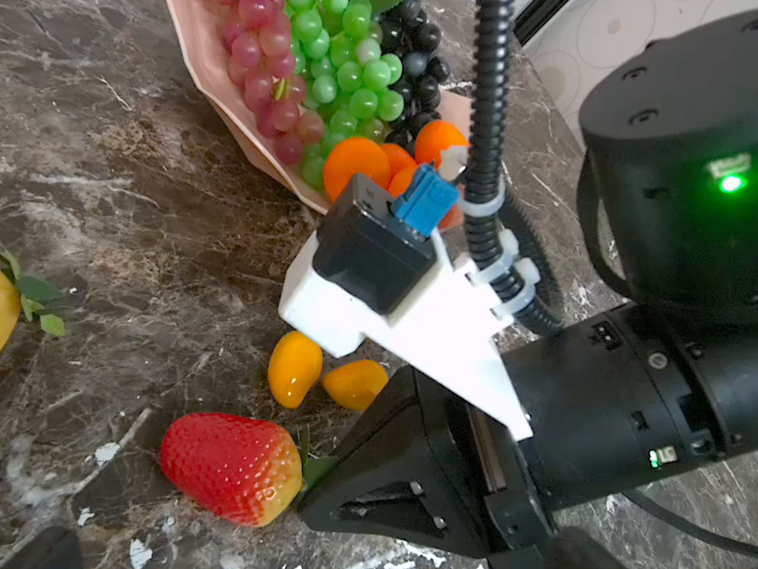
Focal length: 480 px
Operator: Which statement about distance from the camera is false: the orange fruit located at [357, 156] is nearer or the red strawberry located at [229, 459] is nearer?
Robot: the orange fruit is nearer
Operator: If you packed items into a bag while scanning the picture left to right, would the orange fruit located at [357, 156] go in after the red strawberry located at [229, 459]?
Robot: yes
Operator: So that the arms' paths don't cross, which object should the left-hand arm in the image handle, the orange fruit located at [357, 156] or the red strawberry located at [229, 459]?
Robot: the red strawberry
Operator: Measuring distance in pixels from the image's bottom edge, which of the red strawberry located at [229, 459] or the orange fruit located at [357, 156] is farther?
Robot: the orange fruit
